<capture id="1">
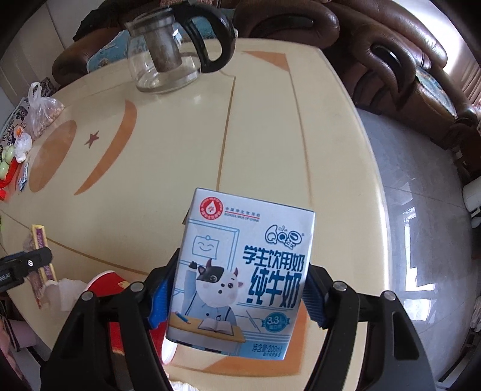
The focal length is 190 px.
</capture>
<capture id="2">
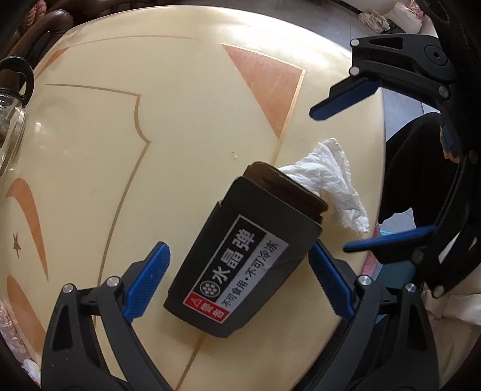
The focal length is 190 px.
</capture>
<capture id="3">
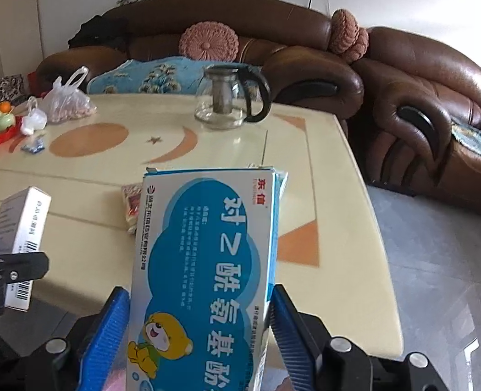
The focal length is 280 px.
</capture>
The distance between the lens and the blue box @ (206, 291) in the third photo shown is 10cm.
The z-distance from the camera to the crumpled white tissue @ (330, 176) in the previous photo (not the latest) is 10cm.
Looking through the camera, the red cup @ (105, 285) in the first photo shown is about 12cm away.
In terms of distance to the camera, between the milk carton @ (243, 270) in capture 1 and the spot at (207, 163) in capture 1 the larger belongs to the spot at (207, 163) in capture 1.
